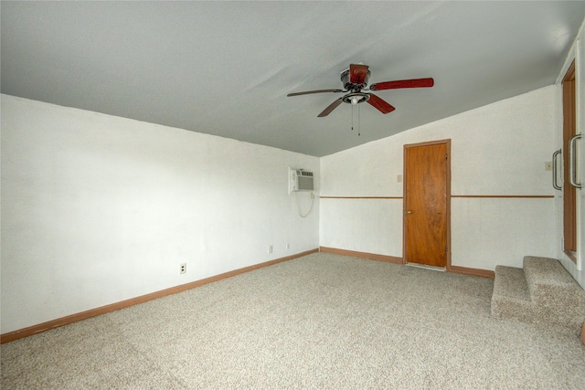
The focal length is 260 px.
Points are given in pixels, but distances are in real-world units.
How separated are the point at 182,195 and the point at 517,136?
179 inches

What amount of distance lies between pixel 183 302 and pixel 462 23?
360 cm

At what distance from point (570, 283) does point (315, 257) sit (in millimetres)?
3421

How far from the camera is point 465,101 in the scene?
3.53 metres

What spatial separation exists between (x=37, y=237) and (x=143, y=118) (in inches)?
56.9

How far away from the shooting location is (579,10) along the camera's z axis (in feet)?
6.43

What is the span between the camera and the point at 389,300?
115 inches

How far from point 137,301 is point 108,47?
245 centimetres

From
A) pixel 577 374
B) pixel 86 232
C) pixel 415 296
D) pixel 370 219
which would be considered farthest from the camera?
pixel 370 219

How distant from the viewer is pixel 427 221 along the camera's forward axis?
4.27 meters

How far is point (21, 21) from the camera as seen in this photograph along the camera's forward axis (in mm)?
1392

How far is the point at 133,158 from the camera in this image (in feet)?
9.22

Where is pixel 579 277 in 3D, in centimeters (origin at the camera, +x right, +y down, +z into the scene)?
(253, 72, 228)

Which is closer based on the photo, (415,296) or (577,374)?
(577,374)

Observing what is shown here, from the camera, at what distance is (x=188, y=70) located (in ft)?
6.69

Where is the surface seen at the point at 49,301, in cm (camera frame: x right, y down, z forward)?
(-213, 94, 227)

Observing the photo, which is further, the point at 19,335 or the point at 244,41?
the point at 19,335

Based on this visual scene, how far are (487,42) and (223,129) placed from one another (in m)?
2.86

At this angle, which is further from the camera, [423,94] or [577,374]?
[423,94]

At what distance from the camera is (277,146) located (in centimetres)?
447

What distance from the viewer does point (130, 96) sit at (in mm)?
2316

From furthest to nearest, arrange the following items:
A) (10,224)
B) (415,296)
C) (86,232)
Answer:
1. (415,296)
2. (86,232)
3. (10,224)

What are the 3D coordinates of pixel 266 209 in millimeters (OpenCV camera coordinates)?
(-441, 248, 4383)
